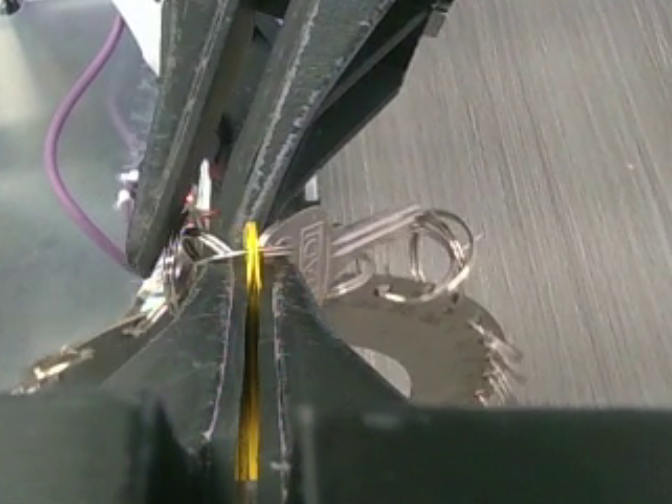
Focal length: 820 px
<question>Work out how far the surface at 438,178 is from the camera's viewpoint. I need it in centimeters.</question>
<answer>58.8</answer>
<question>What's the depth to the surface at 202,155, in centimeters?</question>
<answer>15.3</answer>
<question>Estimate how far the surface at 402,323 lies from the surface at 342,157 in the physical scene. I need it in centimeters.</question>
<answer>43.8</answer>
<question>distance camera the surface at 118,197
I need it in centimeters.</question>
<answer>62.3</answer>
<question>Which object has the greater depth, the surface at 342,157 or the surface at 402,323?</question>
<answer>surface at 342,157</answer>
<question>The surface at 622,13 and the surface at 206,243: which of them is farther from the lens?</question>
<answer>surface at 622,13</answer>
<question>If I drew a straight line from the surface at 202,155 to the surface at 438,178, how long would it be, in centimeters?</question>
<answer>44.7</answer>
